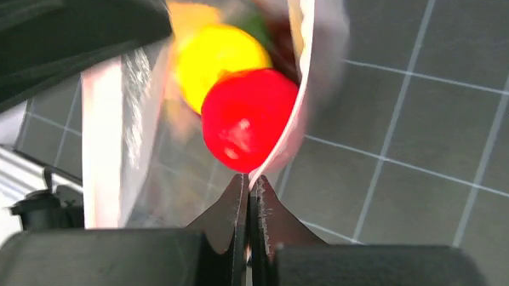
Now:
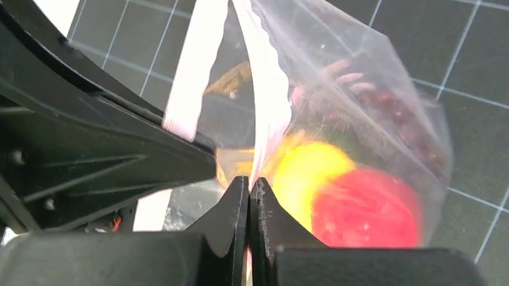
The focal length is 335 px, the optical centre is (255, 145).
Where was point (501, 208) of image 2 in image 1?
[477, 185]
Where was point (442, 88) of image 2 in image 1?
[409, 73]
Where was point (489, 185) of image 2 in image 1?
[463, 163]
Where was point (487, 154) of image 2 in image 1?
[458, 133]
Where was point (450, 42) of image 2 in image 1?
[413, 29]
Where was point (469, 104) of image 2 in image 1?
[436, 86]
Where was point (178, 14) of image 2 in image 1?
hidden
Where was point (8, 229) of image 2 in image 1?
out of view
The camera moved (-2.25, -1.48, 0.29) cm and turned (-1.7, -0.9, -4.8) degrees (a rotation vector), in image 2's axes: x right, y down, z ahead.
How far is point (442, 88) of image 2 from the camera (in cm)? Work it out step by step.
Match in image 1: (409, 73)
Lens distortion: small
Without the rotation = (409, 73) rotated by (1.7, 0.9, 4.8) degrees = (422, 76)
Shift in x = 422 - 442 = -20 px
Pixels from centre = 422 - 255 = 167 px
Depth = (focal length * move right - pixels from centre * move ahead) / shift = (335 * (-2.25) - 167 * 0.29) / (-20) = (-753.75 - 48.43) / (-20) = -802.18 / (-20) = 40.1 cm
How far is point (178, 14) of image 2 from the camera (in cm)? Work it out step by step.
Match in image 1: hidden, so can't triangulate
Estimated depth: about 54.4 cm
